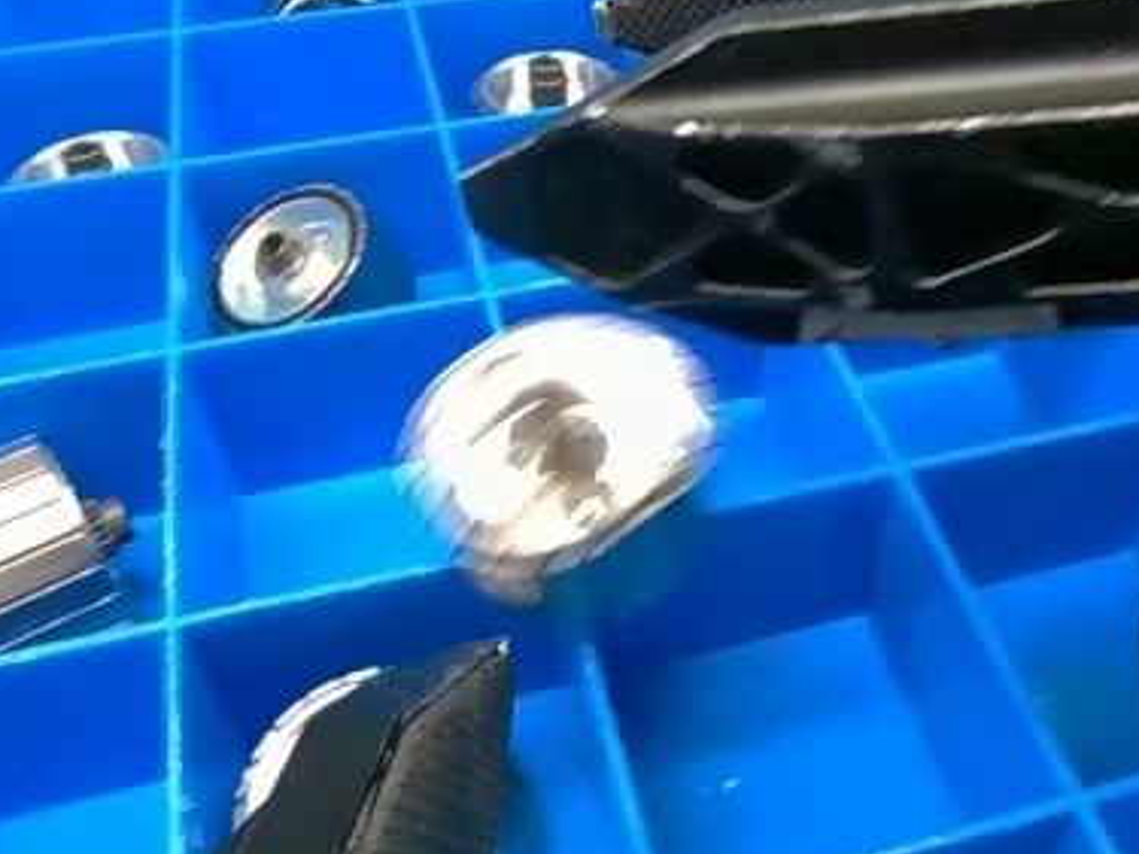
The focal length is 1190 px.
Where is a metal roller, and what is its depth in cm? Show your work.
Pixel: (560, 454)
Edges: (434, 525), (684, 346)
Apparent size = √((684 - 434)² + (525 - 346)²) = 307 px
True size ≈ 4.3 cm
Distance from the camera = focal length × true size / apparent size = 1190 × 4.3 / 307 = 16.7 cm
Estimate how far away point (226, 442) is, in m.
0.202
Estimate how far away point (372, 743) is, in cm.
7.9
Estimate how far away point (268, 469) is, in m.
0.209
